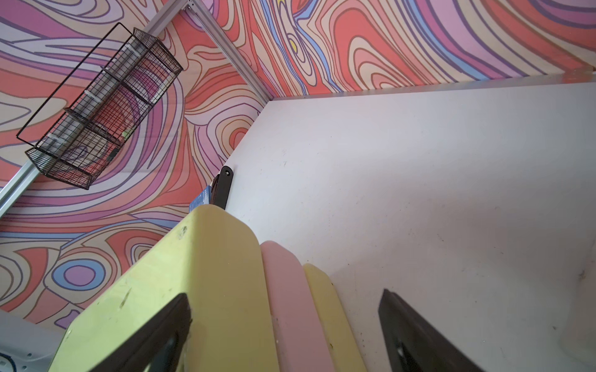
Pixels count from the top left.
Q: What is the true 3D distance from the spot at pixel (x=404, y=305) to the spot at pixel (x=463, y=183) (inches)? Tell me briefly.
A: Roughly 10.6 in.
Q: Distance from camera: which is greater, the spot at pixel (x=50, y=31) or the spot at pixel (x=404, y=305)? Tell me briefly.
A: Looks like the spot at pixel (x=50, y=31).
Q: In this image, is the spot at pixel (x=463, y=183) over 20 in away from the camera? Return a boolean.
A: false
Q: Tell me how much more distant the spot at pixel (x=83, y=197) is than the spot at pixel (x=501, y=57). (Unit: inches) Tell me briefly.
A: Roughly 11.2 in farther from the camera.
Q: How far into the scene is the spot at pixel (x=455, y=60), counting from the camera (inches)? Tell me briefly.
A: Approximately 13.6 in.
Q: depth from camera for the spot at pixel (x=54, y=30)
(Unit: inches) Tell me briefly.
A: About 19.2 in from the camera.
